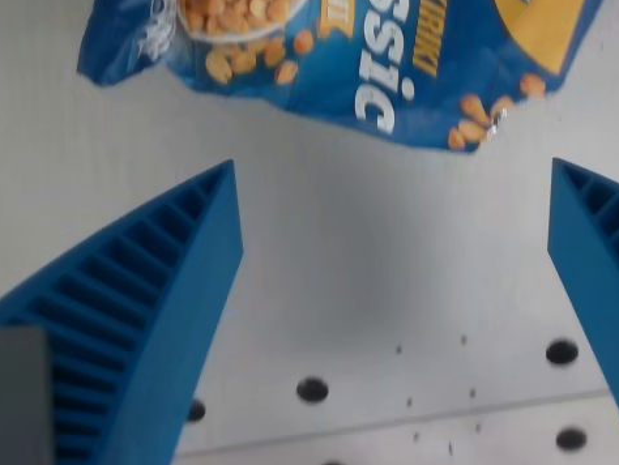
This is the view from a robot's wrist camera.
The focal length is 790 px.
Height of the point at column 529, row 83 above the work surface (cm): 3
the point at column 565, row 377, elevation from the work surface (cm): 0
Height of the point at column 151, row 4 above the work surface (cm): 4
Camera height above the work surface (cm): 36
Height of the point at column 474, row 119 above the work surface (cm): 3
